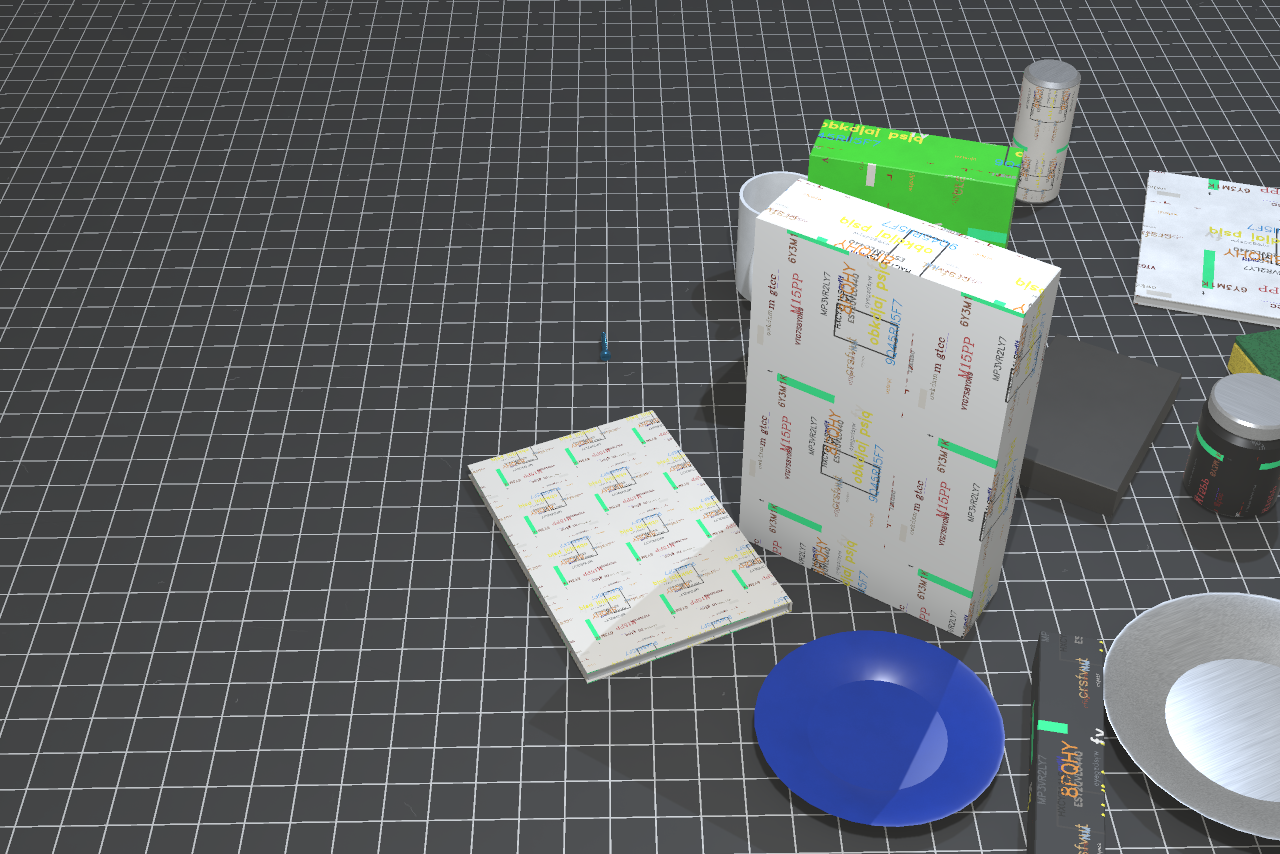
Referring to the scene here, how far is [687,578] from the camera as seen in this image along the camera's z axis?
1.247 metres

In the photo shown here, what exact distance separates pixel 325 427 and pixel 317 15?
74.3 centimetres

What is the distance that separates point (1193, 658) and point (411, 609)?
1.858ft

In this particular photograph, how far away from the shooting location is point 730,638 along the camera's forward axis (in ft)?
3.992

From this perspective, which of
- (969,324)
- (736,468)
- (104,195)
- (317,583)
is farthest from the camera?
(104,195)

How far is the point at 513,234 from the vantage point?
1609 millimetres

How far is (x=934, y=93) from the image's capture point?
1.814 m

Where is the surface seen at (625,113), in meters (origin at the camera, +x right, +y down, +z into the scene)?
(-0.015, -0.333, 1.782)

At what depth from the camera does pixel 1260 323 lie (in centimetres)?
150.2

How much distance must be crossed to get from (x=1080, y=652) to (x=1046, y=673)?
3.3 cm

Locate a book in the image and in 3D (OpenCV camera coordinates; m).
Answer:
(626, 545), at (-0.010, 0.090, 1.273)

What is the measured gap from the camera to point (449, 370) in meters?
1.452

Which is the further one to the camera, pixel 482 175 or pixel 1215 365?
pixel 482 175

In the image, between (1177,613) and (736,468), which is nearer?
(1177,613)

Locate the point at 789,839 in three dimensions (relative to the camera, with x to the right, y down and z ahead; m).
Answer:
(0.097, 0.267, 1.085)

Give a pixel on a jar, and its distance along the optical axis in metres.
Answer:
[1237, 447], 1.265 metres

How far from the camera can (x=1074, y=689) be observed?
113.0 cm

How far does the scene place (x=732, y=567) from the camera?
4.119 feet

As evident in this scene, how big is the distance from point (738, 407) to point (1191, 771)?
0.479 meters
